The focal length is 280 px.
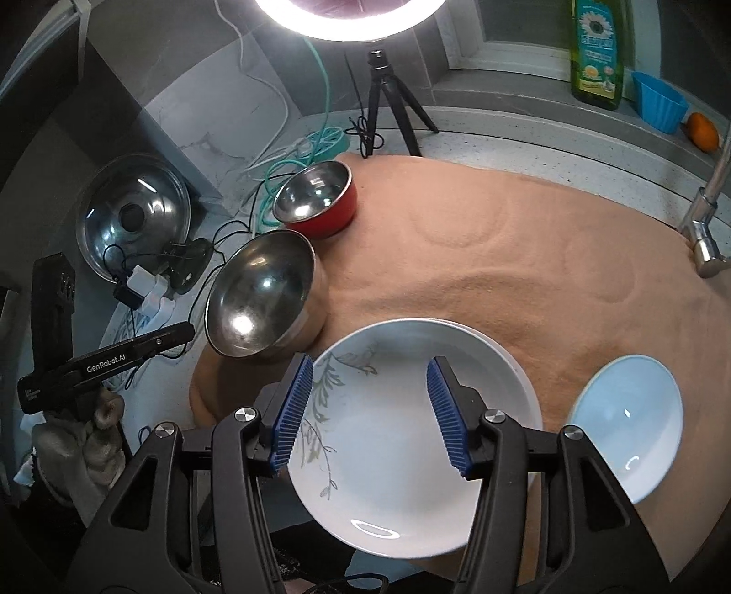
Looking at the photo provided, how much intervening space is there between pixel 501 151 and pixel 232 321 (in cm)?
45.2

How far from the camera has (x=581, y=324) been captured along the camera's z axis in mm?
196

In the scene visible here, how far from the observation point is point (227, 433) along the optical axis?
0.216ft

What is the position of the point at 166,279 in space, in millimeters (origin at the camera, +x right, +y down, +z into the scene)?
(-443, -24, 510)

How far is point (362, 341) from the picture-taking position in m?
0.216

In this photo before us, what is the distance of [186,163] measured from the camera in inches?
17.41

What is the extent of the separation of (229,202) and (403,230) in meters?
0.414

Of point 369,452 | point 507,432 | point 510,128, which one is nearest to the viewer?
point 507,432

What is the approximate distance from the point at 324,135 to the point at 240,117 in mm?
192

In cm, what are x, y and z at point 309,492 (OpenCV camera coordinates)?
(-4.4, 15.2, 16.9)

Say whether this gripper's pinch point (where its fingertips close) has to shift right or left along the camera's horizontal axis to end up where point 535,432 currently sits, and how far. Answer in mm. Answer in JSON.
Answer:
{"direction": "right", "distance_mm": 54}

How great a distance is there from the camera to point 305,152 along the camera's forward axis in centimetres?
49.7

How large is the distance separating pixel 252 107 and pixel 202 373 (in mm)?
539

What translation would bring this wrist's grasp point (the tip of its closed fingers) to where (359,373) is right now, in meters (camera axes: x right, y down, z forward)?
(-0.007, 0.031, 0.091)

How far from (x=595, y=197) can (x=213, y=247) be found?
65.5cm

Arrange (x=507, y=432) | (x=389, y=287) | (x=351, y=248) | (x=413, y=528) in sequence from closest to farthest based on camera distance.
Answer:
(x=507, y=432)
(x=413, y=528)
(x=389, y=287)
(x=351, y=248)

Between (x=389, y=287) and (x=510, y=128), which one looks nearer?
(x=389, y=287)

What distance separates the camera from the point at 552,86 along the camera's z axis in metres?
0.301

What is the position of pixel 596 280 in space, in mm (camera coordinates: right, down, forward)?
(222, -9, 206)

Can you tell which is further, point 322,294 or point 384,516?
point 322,294

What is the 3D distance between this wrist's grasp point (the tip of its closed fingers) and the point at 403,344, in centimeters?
8.7

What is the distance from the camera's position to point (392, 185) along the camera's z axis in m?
0.361

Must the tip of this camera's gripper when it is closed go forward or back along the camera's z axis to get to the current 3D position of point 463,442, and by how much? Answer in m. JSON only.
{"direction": "back", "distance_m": 0.058}

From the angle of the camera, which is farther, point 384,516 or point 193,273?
point 193,273

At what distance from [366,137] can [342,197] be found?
171mm

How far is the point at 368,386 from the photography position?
0.218 meters

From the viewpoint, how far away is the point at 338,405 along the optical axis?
0.215 metres
